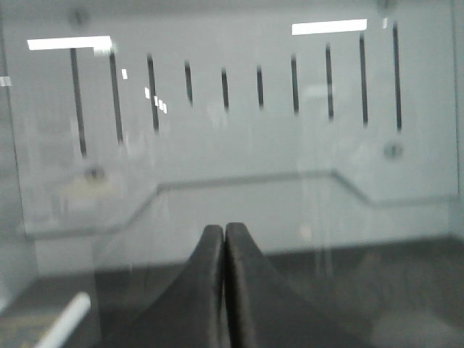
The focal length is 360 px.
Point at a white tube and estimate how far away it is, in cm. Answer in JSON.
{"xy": [75, 312], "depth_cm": 71.4}
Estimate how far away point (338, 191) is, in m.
1.044
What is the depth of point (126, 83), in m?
0.955
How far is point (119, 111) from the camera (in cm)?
95.7
